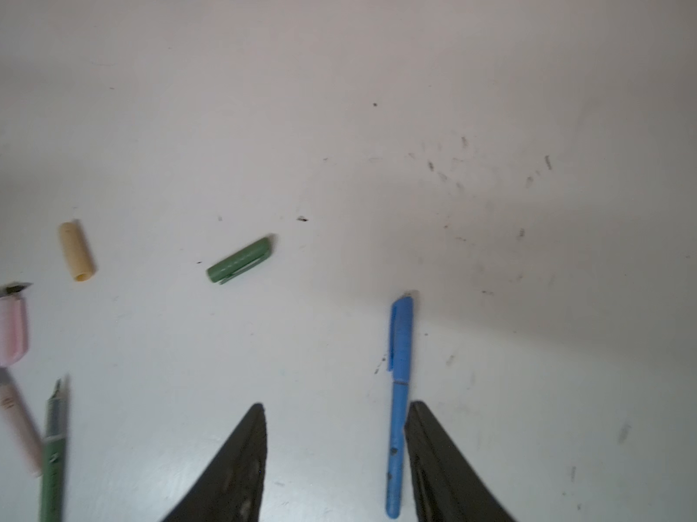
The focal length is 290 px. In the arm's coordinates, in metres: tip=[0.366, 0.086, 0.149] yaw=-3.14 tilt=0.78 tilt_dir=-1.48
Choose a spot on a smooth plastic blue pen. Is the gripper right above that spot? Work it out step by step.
Smooth plastic blue pen: at (399, 398)
Going straight down, the gripper lands at: (349, 380)
Gap right in the picture ~ 0.036 m
Gap up in the picture ~ -0.010 m
Picture right, in the arm's axes = (cos(yaw), sin(yaw)) = (cos(-3.14), sin(-3.14)) = (-1.000, -0.002)
Picture up, in the arm's axes = (-sin(yaw), cos(yaw)) = (0.002, -1.000)
Move = gap right * picture right + gap up * picture up = 0.036 * (-1.000, -0.002) + (-0.010) * (0.002, -1.000) = (-0.036, 0.010) m
Goal = tip + move = (0.366, 0.086) + (-0.036, 0.010) = (0.330, 0.096) m
Length of the move = sqrt((-0.036)**2 + 0.010**2) = 0.037 m
Lined up (within 0.02 m)? 0.037 >= 0.02, so no
